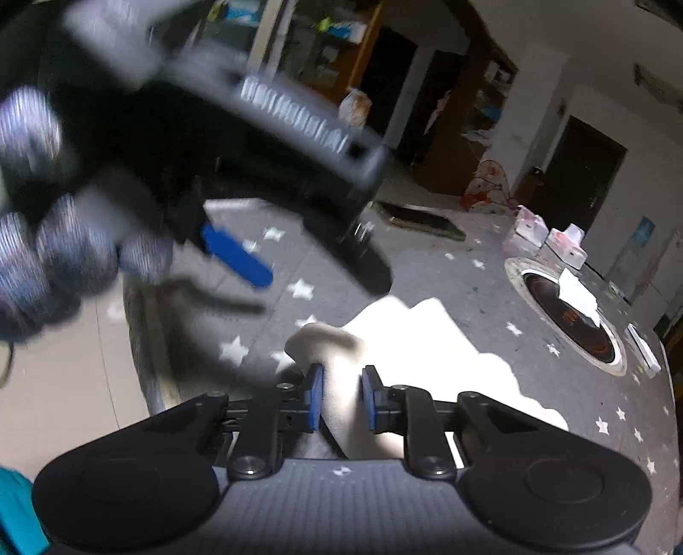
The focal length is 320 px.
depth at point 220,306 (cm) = 23
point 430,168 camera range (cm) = 360
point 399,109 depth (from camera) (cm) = 430
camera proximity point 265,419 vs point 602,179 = point 265,419
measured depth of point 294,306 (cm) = 25
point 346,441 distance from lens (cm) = 14
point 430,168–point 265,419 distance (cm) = 403
